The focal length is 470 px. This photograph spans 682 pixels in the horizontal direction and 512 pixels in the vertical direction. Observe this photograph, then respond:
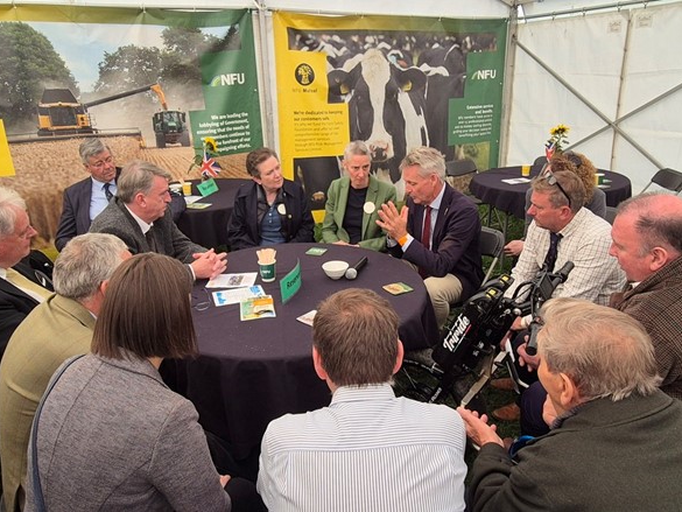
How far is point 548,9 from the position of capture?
288 inches

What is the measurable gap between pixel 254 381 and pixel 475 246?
2184 millimetres

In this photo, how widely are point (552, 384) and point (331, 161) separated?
6083 mm

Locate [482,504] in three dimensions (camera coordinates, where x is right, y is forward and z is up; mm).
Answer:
(442, 1452, -777)

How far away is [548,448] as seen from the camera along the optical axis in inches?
50.6

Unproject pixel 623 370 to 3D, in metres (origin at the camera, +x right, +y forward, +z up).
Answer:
(0.79, 1.30, -0.32)

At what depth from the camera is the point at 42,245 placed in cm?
585

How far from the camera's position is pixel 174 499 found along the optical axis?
1.43m

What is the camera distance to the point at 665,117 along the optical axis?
20.3ft

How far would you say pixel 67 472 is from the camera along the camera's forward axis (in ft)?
4.41

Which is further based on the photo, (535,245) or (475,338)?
(535,245)

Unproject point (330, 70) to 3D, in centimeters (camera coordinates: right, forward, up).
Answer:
(-15, 677, 268)

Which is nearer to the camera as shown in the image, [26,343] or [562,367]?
[562,367]

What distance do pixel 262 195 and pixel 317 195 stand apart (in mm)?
2895

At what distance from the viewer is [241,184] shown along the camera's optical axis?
227 inches

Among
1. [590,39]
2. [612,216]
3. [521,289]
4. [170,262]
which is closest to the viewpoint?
[170,262]

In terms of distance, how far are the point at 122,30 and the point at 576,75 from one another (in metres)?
6.46

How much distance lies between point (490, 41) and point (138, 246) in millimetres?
6991

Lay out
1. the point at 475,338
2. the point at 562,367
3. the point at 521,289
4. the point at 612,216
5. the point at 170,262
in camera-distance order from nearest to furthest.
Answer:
the point at 562,367 < the point at 170,262 < the point at 475,338 < the point at 521,289 < the point at 612,216

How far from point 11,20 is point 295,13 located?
322cm

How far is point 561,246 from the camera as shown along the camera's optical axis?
2979 mm

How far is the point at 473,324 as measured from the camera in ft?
8.18
